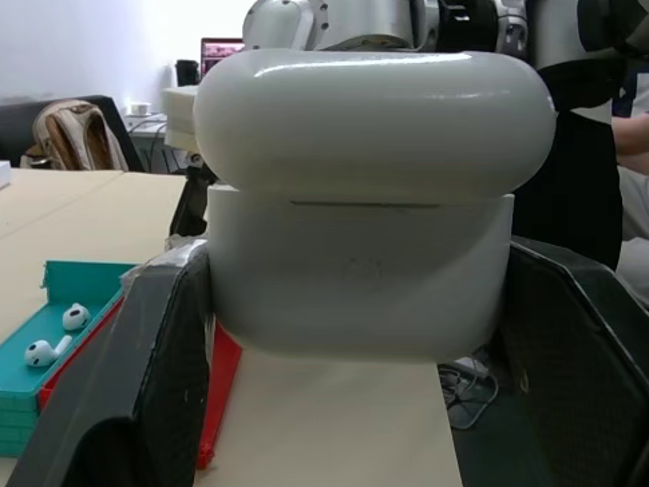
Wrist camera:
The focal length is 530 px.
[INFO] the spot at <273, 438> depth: 0.263 metres
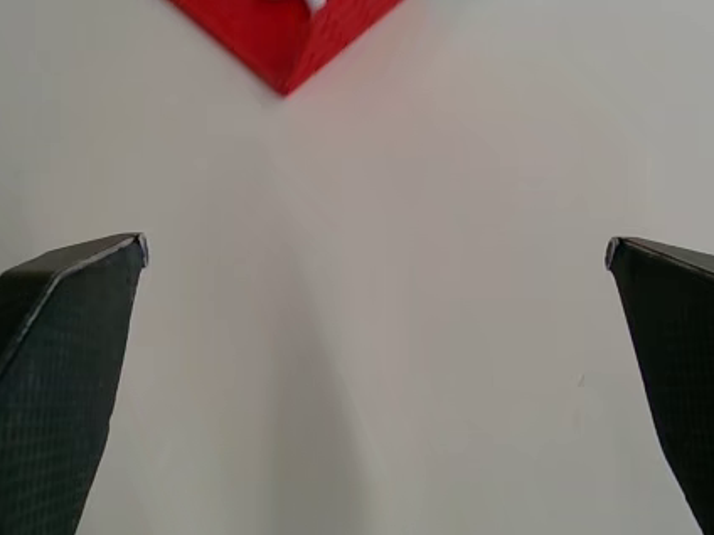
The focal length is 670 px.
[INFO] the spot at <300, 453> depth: 0.177 metres
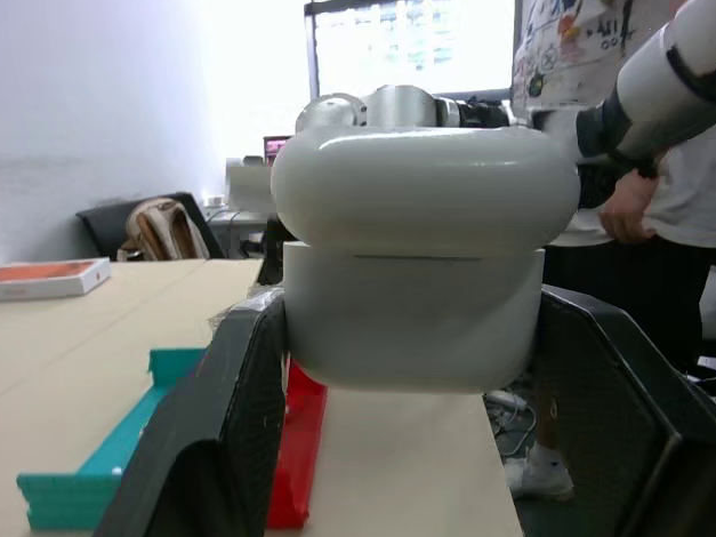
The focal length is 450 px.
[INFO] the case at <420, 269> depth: 0.083 metres
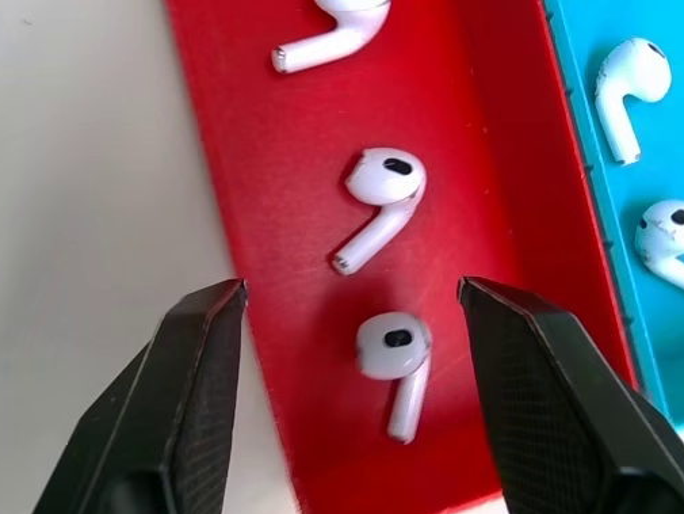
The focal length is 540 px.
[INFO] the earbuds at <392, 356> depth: 0.143 metres
